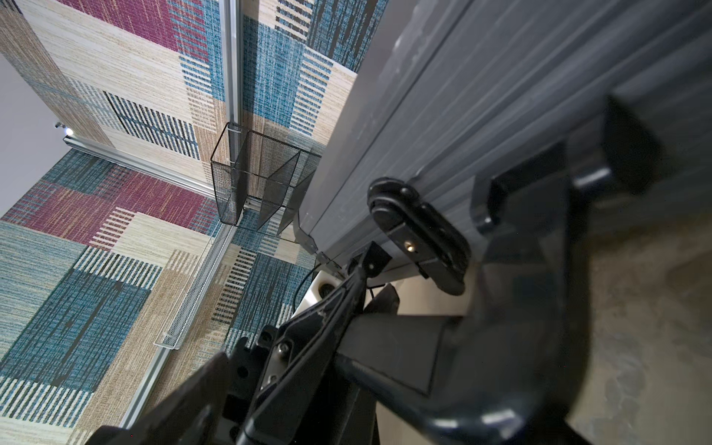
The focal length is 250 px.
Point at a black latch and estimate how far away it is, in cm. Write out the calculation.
Location: (409, 220)
Endpoints: (371, 184), (463, 276)
Apparent size = √((463 - 371)² + (276 - 184)²) = 130 px
Real size ≈ 6.0 cm
Depth = focal length · real size / apparent size = 250 · 6.0 / 130 = 11.5 cm
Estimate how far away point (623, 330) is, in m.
0.13
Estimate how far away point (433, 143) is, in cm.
8.8
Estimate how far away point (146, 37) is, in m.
0.52
